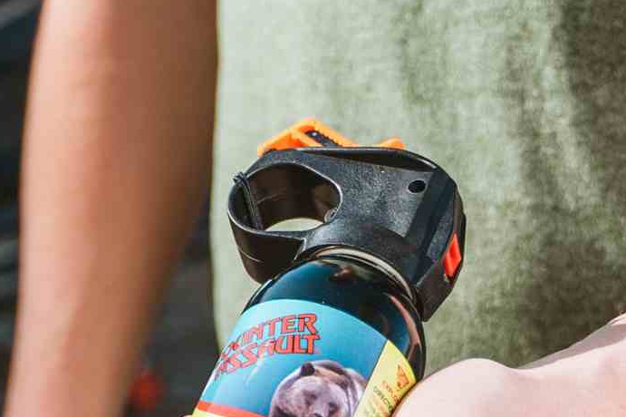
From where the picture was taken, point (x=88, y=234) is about 1190 millimeters away.
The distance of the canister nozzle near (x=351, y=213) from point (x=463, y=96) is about 173 millimeters.
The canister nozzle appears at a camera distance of 867 millimeters.
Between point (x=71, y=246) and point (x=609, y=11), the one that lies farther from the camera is point (x=71, y=246).
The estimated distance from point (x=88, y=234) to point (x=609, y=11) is 285 millimeters.
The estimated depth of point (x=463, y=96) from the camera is 1028 millimeters.
